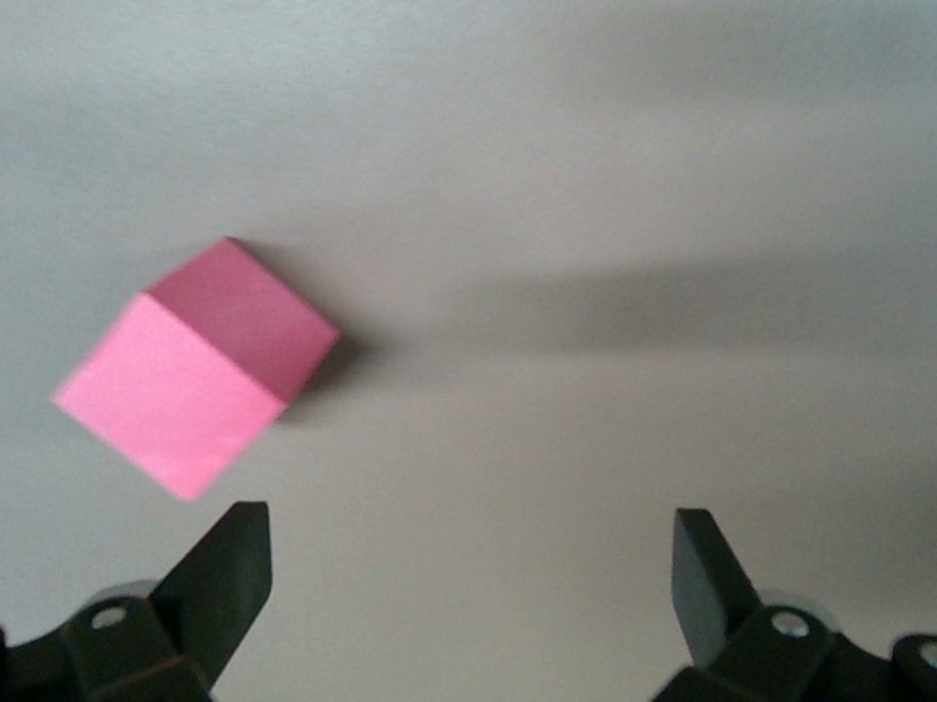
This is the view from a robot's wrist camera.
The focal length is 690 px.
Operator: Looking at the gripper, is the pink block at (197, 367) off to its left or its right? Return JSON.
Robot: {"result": "left"}
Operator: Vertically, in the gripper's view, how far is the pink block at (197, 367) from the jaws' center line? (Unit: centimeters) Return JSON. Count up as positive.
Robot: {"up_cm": 2.9}
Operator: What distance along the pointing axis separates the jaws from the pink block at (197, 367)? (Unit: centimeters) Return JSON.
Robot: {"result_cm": 6.6}
